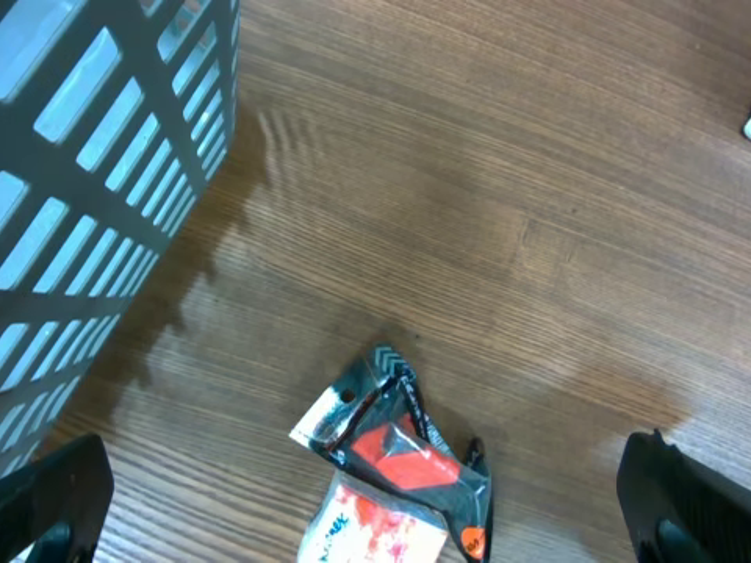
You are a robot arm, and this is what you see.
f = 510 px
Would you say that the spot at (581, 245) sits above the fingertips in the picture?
Yes.
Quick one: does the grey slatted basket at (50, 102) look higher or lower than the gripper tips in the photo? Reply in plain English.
In the photo, the grey slatted basket at (50, 102) appears higher than the gripper tips.
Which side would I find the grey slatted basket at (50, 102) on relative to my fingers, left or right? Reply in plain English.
From the hand's current position, the grey slatted basket at (50, 102) is to the left.
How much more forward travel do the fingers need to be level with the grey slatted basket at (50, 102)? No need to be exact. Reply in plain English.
Counting only the direction the gripper points, the grey slatted basket at (50, 102) is ahead of the jaw tips by 37 millimeters.
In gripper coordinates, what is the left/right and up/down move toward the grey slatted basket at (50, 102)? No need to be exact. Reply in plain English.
To center the grey slatted basket at (50, 102) on the tool axis, the gripper moves 63 millimeters left and 60 millimeters up.
